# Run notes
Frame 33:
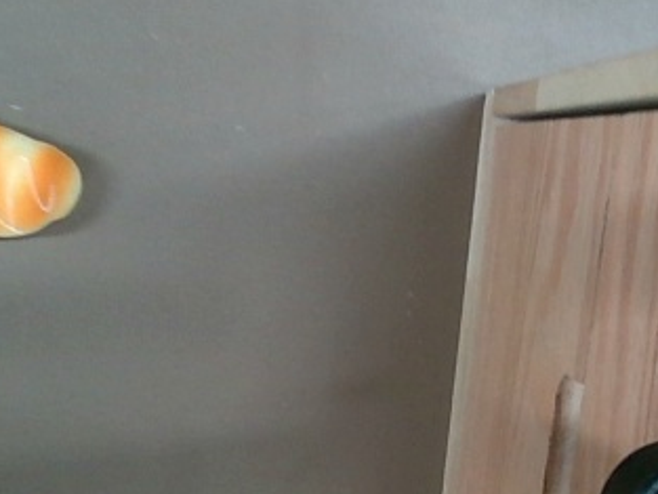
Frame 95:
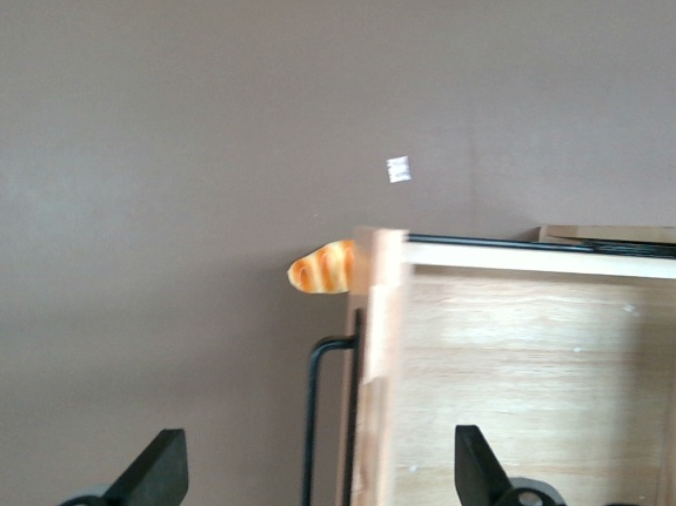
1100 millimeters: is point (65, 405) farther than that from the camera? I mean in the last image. no
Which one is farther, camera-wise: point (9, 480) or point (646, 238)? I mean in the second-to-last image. point (9, 480)
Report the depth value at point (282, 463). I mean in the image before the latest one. about 428 millimeters
